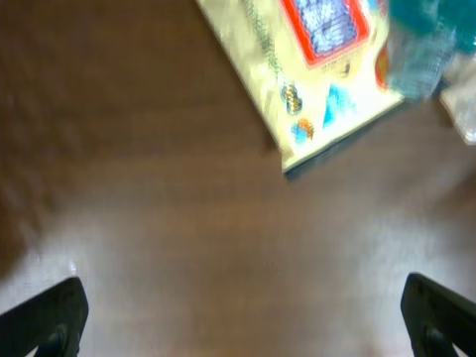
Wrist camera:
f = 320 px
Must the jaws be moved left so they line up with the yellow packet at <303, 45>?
no
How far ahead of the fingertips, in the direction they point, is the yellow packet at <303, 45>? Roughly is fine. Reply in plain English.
Moving straight along its axis, the tool tip reaches the level of the yellow packet at <303, 45> after 16 cm.
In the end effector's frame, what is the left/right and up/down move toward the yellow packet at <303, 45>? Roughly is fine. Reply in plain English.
In the gripper frame, pointing the fingers straight at the yellow packet at <303, 45> calls for a shift of 4 cm to the right and 6 cm up.
